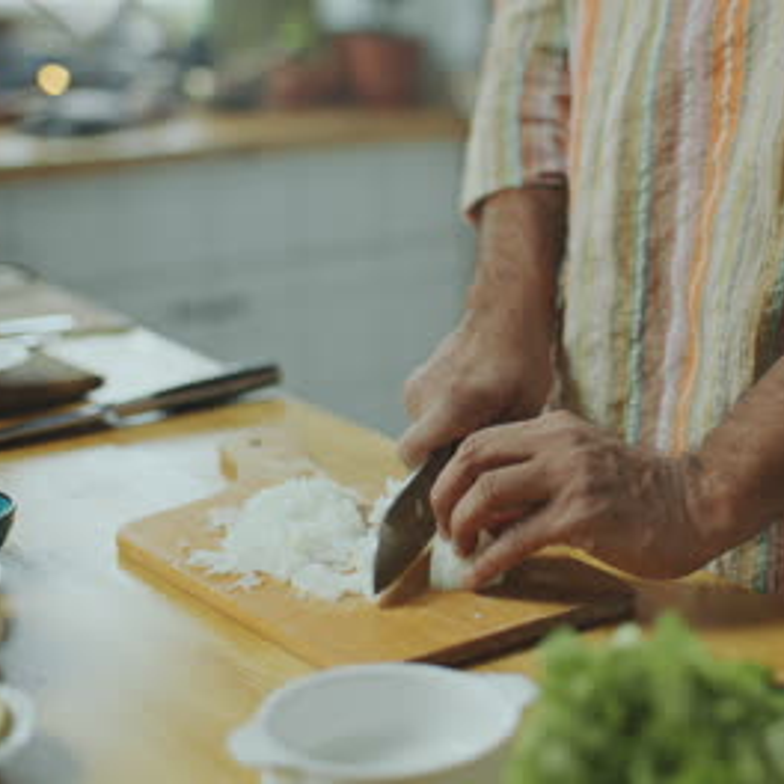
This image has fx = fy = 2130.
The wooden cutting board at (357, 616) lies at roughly 1.3 m from the camera.
